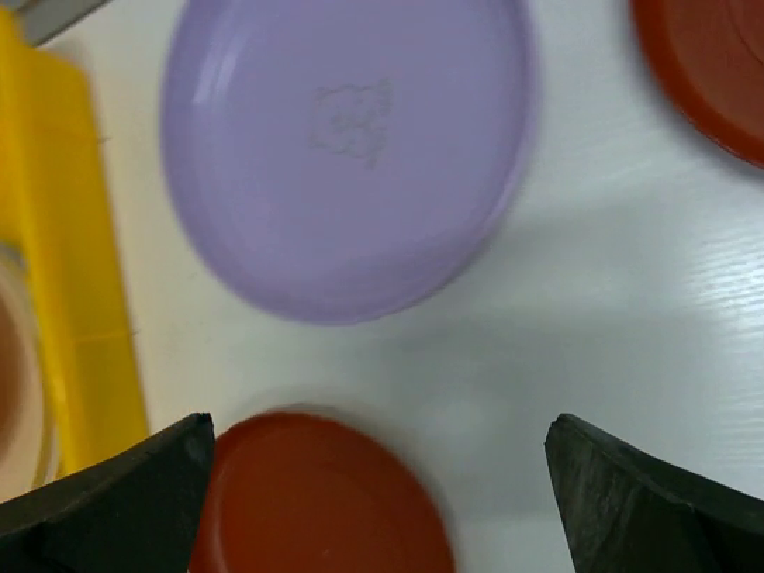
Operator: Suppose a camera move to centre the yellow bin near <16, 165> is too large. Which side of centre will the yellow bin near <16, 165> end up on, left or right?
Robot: right
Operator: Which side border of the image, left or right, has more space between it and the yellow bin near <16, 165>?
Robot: right
